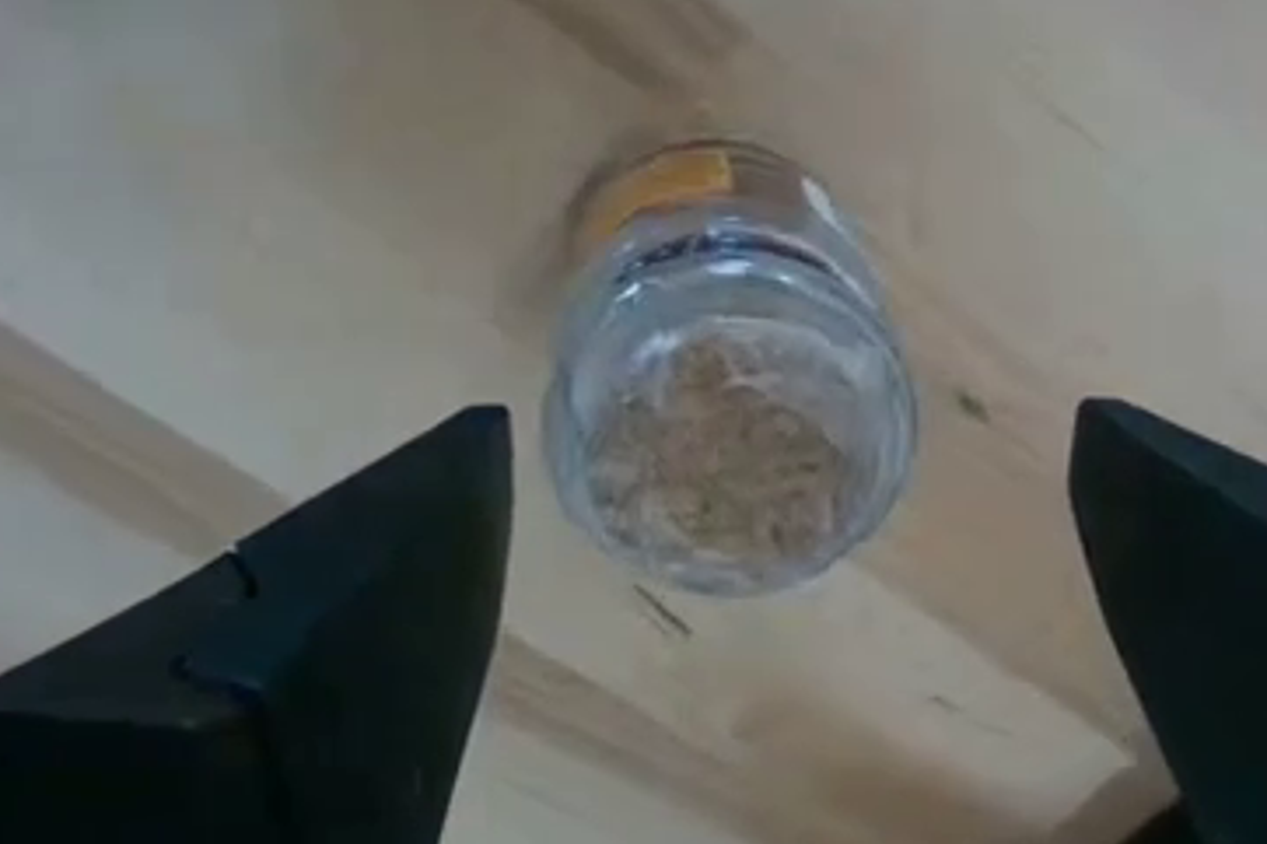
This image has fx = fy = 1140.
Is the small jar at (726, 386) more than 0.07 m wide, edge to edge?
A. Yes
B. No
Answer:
B
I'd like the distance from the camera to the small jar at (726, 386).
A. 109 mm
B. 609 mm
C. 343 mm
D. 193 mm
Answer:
A
